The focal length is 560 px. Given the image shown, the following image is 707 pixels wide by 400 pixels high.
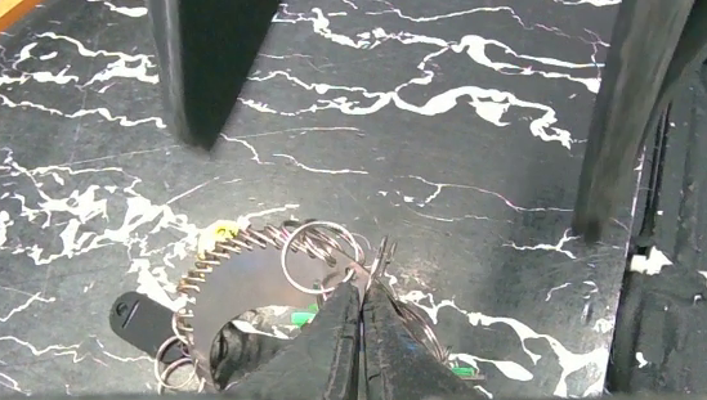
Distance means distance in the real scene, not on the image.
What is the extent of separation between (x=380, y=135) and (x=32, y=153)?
21.0 cm

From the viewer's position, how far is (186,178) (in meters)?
0.308

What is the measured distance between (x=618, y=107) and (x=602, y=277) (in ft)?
0.594

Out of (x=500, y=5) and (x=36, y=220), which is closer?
(x=36, y=220)

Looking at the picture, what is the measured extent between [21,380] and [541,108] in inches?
11.42

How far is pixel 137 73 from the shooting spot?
0.363 m

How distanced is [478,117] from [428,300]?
108mm

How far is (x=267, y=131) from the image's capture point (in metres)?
0.317

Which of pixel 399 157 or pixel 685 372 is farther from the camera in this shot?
pixel 399 157

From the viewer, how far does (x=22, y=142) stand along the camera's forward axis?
34.6 cm

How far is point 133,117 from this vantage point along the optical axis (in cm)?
34.2

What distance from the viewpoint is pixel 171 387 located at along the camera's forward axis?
244mm

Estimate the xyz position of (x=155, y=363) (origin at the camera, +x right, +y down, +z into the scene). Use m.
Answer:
(-0.090, 0.075, 0.252)

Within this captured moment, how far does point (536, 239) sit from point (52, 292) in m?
0.240

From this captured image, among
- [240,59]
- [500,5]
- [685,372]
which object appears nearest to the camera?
[240,59]

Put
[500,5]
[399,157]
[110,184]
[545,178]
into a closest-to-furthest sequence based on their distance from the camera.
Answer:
1. [545,178]
2. [399,157]
3. [110,184]
4. [500,5]

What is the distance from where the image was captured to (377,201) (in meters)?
0.280

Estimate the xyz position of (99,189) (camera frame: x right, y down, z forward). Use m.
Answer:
(-0.141, -0.005, 0.315)

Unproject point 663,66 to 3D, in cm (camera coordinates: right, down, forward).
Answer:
(4.4, -1.9, 7.9)

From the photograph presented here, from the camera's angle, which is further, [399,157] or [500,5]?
[500,5]

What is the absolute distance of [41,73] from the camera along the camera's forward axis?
0.378 m

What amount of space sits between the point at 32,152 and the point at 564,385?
32.0cm

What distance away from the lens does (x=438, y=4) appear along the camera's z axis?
1.154ft
